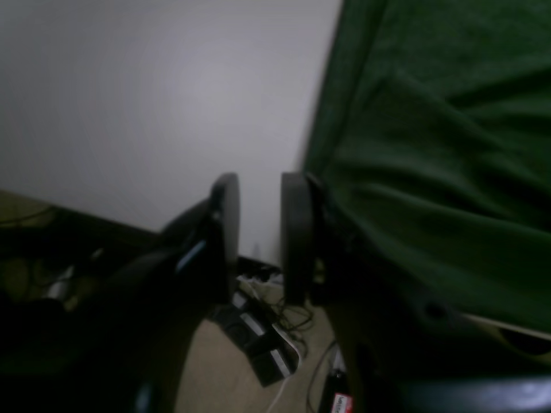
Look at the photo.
> depth of point (205, 58)
167 mm.
> What's the z-distance of point (314, 117) from the camera?
167 mm.
> How far away from the viewer does point (244, 135) sit?
165 mm.
